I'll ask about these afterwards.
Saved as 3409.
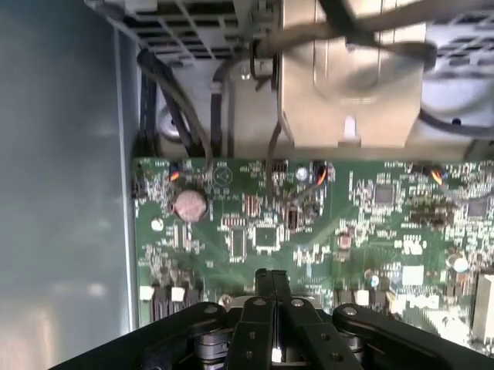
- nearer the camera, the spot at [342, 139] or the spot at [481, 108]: the spot at [342, 139]
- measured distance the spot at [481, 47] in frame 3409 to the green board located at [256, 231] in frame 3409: 16 centimetres
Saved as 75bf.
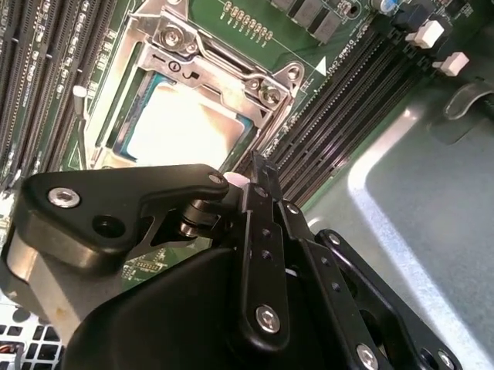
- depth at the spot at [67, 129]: 13 centimetres
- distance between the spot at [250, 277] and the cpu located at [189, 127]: 8 centimetres
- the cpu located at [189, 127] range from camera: 13 centimetres
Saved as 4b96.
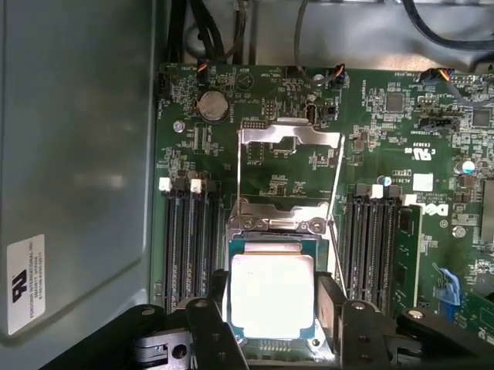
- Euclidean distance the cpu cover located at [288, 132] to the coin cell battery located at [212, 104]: 6 centimetres
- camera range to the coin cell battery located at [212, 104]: 20 centimetres
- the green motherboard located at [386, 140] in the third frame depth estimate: 21 centimetres
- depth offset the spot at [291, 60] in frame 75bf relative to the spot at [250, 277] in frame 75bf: 5 centimetres
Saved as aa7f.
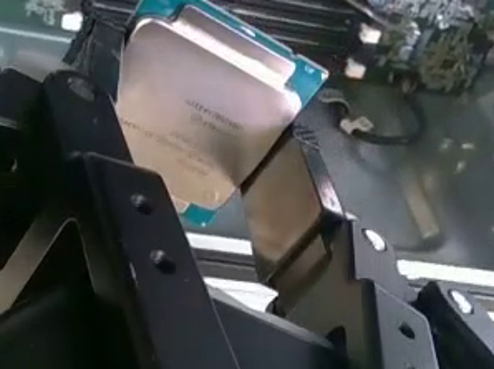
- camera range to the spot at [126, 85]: 14 centimetres
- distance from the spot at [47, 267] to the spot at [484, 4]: 31 centimetres
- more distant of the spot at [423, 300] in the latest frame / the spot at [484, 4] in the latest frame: the spot at [484, 4] in the latest frame
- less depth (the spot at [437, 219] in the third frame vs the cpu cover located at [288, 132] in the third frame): the cpu cover located at [288, 132] in the third frame
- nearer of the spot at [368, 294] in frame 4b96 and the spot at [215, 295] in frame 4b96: the spot at [215, 295] in frame 4b96
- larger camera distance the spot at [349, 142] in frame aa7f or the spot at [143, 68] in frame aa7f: the spot at [349, 142] in frame aa7f
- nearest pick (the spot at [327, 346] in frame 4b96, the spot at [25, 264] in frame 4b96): the spot at [25, 264] in frame 4b96
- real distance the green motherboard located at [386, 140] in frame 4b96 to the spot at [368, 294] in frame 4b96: 11 centimetres
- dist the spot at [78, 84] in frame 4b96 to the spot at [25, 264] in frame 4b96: 7 centimetres
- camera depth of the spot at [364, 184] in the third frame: 19 centimetres
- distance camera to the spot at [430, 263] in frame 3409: 20 centimetres
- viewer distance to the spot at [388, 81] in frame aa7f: 36 centimetres
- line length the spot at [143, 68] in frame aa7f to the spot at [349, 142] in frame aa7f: 20 centimetres
